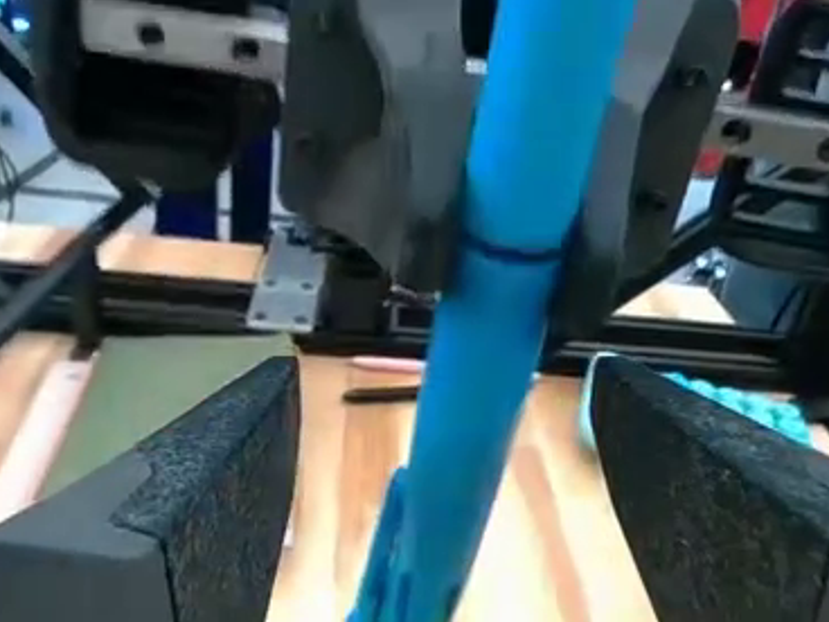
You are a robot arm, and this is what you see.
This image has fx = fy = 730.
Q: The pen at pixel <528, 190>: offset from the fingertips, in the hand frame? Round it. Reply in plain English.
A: 0.01 m right, 0.04 m up and 0.02 m back to get there.
